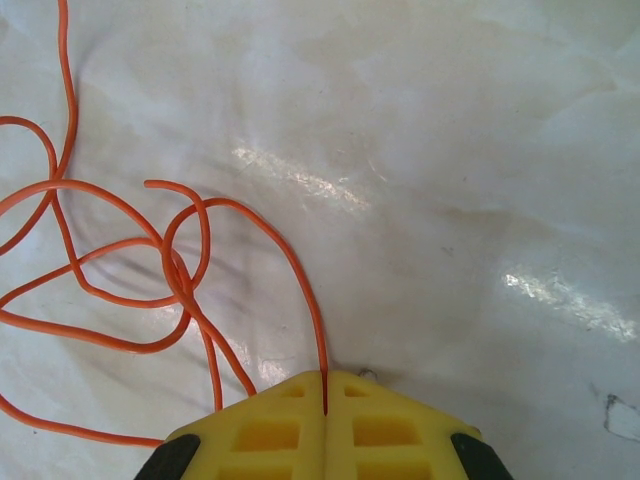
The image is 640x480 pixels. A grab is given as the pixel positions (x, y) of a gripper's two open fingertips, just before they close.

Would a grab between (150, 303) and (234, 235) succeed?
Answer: Yes

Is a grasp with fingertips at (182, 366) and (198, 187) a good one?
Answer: No

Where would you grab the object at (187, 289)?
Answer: [[149, 300], [233, 267]]

